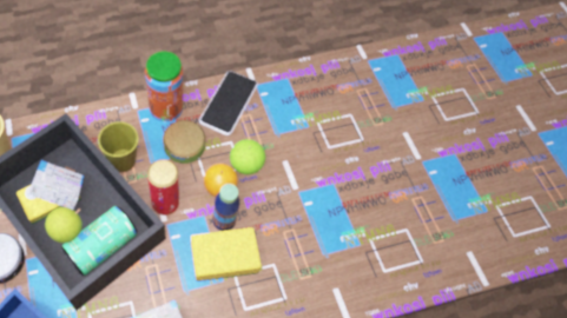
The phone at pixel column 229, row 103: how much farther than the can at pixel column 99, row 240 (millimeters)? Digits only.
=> 241
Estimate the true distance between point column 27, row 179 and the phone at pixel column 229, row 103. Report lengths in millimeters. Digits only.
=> 436
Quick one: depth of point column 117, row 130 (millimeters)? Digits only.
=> 1002
